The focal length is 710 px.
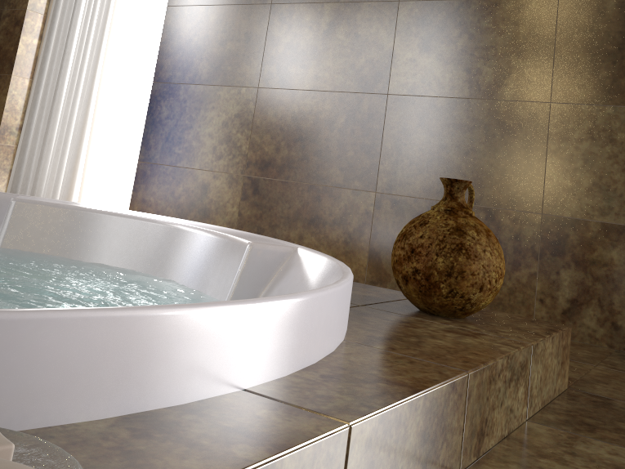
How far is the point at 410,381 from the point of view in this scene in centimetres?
90

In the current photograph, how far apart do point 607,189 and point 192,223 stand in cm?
124

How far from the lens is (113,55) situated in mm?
3913

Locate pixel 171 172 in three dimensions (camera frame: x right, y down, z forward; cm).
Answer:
(-60, -26, 305)

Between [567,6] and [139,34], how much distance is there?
2.58 m

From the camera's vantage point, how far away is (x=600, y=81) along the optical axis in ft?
7.07

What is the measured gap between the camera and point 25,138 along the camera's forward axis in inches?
136

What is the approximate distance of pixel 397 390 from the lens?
2.81 ft

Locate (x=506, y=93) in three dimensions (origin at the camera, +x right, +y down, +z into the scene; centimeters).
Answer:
(65, -46, 231)

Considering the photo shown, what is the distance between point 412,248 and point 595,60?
1.17 m

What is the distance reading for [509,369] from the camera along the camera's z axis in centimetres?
117

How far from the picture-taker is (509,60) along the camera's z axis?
230cm

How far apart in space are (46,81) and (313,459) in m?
3.18

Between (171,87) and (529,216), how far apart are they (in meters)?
1.64

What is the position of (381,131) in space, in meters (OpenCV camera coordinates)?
(0.25, -0.37, 2.55)

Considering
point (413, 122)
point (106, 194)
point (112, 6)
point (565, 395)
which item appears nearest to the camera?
point (565, 395)

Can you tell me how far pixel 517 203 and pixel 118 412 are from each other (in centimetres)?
185

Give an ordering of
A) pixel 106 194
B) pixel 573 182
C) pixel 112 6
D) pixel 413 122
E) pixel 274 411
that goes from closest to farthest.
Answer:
pixel 274 411 → pixel 573 182 → pixel 413 122 → pixel 112 6 → pixel 106 194

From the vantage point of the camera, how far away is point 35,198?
203 centimetres

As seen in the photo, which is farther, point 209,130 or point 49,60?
point 49,60

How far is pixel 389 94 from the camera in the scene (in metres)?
2.53

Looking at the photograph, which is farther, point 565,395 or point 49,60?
point 49,60

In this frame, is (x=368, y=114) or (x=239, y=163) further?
(x=239, y=163)
